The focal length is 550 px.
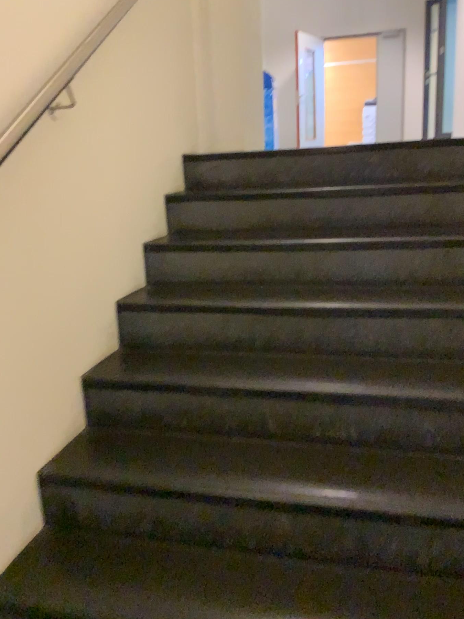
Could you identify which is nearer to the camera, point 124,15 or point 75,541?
point 75,541

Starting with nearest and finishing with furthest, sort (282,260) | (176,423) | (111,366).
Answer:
(176,423)
(111,366)
(282,260)

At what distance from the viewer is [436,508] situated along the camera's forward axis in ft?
4.20

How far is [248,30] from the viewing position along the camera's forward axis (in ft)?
8.53

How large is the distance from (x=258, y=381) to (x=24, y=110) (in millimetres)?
948

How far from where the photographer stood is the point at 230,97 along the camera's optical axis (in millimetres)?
2668

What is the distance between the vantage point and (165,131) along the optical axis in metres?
2.40

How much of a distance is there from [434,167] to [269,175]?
0.69m

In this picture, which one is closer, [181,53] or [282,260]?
[282,260]

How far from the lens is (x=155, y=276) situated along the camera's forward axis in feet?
6.86

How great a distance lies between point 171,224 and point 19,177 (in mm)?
974

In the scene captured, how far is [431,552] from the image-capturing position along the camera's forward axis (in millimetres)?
1238

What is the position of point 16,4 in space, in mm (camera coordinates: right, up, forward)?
(-539, 761, 1360)

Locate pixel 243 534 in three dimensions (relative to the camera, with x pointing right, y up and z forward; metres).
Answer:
(0.03, -0.54, 1.35)

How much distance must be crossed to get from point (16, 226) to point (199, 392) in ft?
2.21

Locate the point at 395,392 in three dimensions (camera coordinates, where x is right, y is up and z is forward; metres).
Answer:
(0.44, -0.22, 1.50)

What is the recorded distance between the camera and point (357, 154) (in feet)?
7.74

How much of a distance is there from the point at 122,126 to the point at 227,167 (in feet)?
2.13

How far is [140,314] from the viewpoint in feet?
6.20

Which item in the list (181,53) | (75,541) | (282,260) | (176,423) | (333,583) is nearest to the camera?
(333,583)

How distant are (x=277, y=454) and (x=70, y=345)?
0.69 meters

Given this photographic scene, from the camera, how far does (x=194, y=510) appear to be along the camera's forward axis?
4.50 feet

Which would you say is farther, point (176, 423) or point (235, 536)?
point (176, 423)
